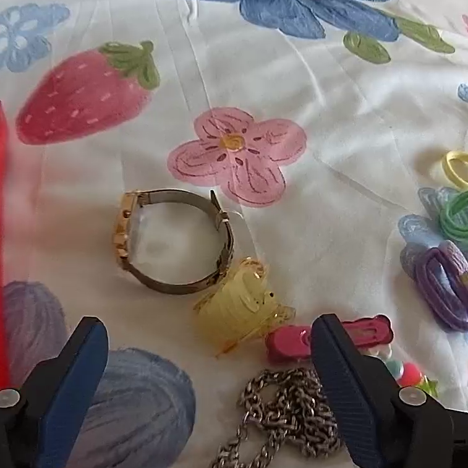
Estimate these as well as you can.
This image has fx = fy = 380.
Q: What distance is the watch @ 133,201 from the camera at (inches)? Tell me briefly.
A: The estimated depth of the watch @ 133,201 from the camera is 7.6 in.
Q: Width across the watch @ 133,201, please. Report lengths in inches. Tell me briefly.
A: To fit around the watch @ 133,201, the fingers should spread 2.3 in.
